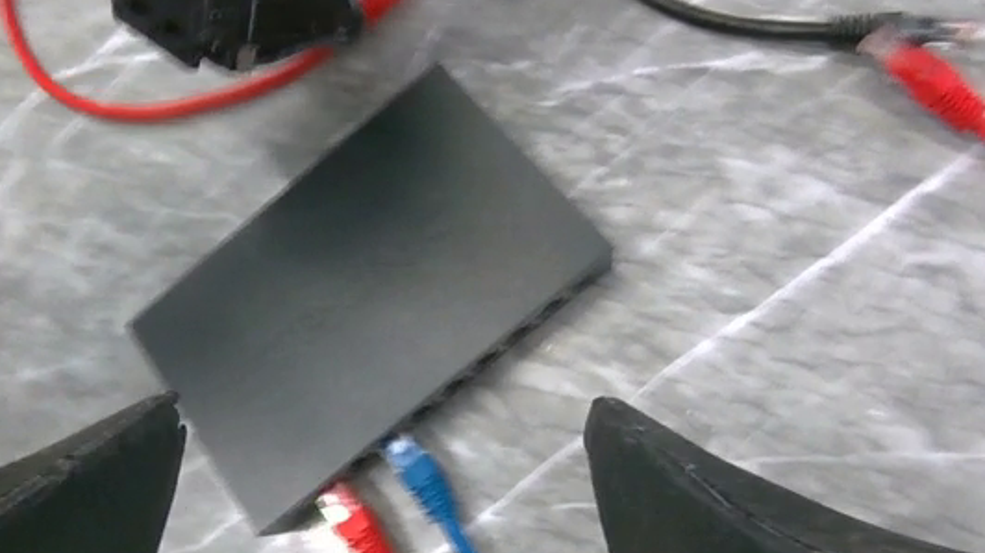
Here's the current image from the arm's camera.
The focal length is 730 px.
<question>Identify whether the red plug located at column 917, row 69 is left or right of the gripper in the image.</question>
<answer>right</answer>
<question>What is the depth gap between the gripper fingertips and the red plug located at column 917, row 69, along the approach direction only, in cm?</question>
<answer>about 13.5cm</answer>
